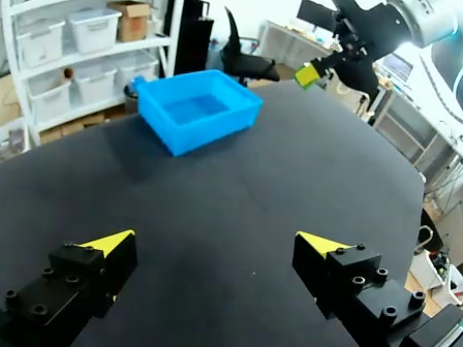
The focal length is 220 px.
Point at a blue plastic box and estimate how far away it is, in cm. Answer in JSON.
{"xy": [192, 108], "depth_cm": 51.8}
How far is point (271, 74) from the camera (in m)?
1.609
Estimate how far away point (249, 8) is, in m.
2.170
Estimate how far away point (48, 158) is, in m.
0.321
